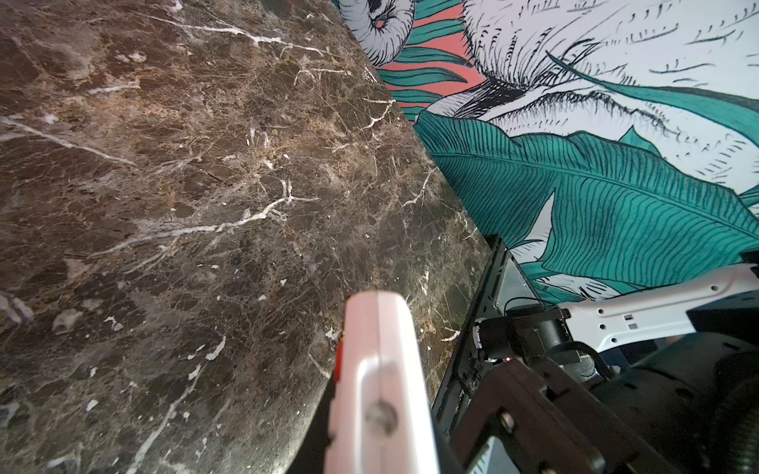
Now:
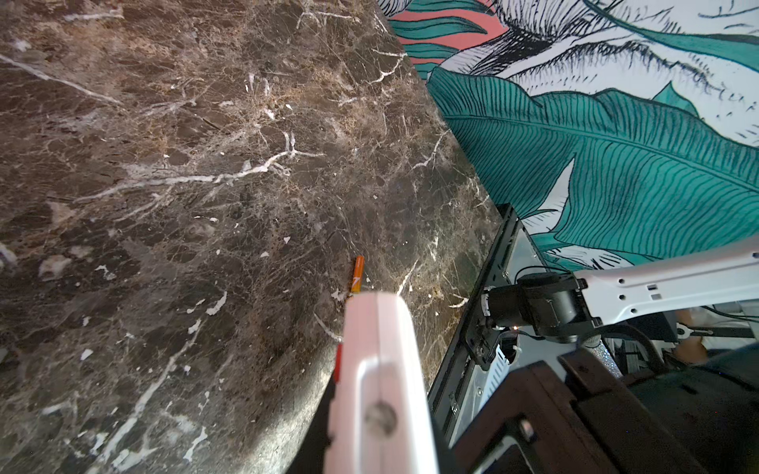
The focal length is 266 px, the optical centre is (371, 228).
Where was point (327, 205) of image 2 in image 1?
[321, 246]
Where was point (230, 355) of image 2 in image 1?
[228, 400]
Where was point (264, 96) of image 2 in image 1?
[264, 148]
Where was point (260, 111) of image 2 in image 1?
[259, 162]
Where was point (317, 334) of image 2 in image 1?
[312, 374]
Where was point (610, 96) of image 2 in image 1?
[581, 138]
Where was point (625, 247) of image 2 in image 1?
[609, 275]
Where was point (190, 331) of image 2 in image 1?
[190, 377]
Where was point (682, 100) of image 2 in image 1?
[644, 141]
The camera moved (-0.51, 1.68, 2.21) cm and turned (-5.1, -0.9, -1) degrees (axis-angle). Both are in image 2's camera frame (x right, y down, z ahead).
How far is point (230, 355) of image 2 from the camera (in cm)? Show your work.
Same point in image 1: (228, 400)
Lens distortion: small, but non-square pixels can throw off triangulation
Depth by eye ≈ 22.5 cm
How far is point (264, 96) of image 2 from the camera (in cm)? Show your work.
Same point in image 1: (264, 148)
Lens distortion: small, but non-square pixels can throw off triangulation
Depth by eye ≈ 31.9 cm
